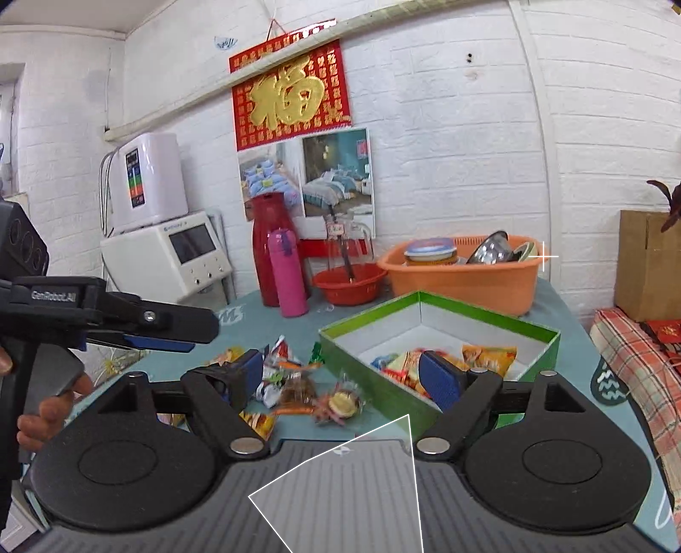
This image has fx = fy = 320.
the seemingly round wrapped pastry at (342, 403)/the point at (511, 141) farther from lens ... the point at (511, 141)
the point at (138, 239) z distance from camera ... 800 millimeters
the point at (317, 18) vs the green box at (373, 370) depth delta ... 317 millimeters
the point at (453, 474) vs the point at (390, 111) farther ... the point at (390, 111)
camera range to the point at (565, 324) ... 457 millimeters
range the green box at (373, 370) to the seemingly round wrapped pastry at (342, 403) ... 55 millimeters
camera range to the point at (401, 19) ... 603 millimeters
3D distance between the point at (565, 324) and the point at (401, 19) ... 797 millimeters
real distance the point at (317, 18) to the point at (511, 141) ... 612 millimeters
